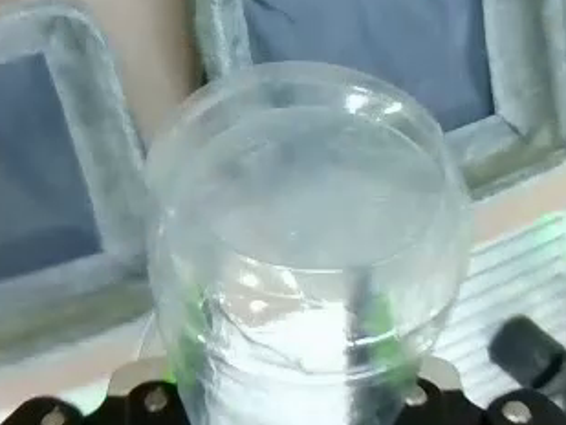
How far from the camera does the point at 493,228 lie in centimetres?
61.5

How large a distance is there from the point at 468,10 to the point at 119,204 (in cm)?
32.2

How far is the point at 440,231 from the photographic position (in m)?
0.10

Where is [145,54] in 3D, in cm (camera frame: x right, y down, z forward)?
(-9.8, -11.3, 45.8)

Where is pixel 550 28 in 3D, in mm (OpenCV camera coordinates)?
(220, -145, 497)

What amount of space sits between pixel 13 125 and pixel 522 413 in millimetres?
417

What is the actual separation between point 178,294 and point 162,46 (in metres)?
0.39

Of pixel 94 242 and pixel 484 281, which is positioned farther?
pixel 484 281

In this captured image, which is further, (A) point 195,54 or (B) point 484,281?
(B) point 484,281

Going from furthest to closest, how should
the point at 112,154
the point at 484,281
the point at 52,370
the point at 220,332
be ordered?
the point at 484,281, the point at 52,370, the point at 112,154, the point at 220,332

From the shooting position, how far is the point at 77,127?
453 mm

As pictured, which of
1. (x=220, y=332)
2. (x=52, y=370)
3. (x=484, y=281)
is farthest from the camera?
(x=484, y=281)

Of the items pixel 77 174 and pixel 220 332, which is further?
pixel 77 174

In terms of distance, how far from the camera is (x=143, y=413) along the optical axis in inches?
4.11

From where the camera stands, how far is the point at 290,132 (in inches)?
4.16

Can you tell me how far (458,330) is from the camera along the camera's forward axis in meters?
0.84

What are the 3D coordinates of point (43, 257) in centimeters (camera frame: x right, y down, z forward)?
(-18.1, 3.6, 48.1)

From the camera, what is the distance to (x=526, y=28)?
520mm

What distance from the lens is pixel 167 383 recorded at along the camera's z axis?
0.11 metres

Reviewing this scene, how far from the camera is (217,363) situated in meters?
0.10

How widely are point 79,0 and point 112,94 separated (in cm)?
10.3

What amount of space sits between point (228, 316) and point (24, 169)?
404mm
